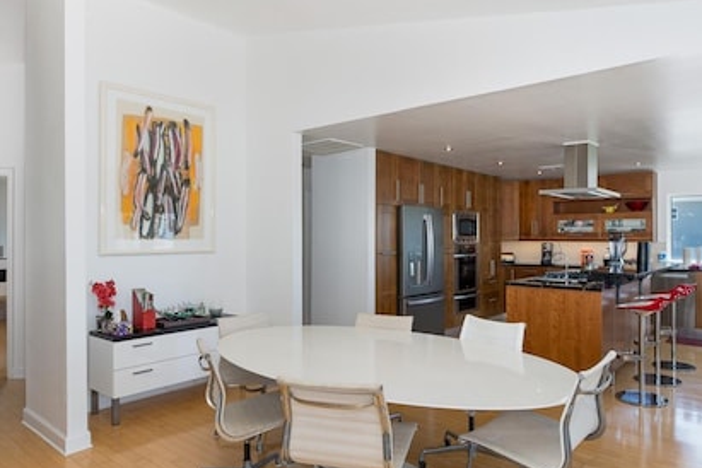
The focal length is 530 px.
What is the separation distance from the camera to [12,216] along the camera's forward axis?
563 centimetres

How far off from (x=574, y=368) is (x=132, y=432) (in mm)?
3748

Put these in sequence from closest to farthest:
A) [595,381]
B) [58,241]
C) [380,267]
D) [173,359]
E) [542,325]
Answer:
[595,381] → [58,241] → [173,359] → [542,325] → [380,267]

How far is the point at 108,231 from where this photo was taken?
430cm

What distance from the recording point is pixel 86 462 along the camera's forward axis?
3348mm

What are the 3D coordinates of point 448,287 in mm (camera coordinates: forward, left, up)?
(7037, -1325, -726)

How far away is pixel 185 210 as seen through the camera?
15.7 feet

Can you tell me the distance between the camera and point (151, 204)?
4547 millimetres

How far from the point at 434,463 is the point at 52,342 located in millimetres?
2630

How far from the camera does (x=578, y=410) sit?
2.11 meters

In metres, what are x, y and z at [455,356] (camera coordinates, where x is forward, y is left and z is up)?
(2.76, -0.56, -0.65)

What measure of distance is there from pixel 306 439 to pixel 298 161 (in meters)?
3.25

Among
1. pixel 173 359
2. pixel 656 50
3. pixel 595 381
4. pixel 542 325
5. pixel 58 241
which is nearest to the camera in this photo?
pixel 595 381

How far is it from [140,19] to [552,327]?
4516 millimetres

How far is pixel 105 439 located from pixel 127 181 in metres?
1.94

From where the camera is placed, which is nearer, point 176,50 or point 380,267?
point 176,50

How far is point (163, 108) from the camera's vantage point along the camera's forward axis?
15.2 ft

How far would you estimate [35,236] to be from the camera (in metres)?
3.92

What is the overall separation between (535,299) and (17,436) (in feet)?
14.2

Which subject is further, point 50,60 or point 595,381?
point 50,60

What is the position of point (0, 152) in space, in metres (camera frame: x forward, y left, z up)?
(5.87, 3.62, 0.84)

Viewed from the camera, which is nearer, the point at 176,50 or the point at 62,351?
the point at 62,351

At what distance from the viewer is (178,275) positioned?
4771 millimetres
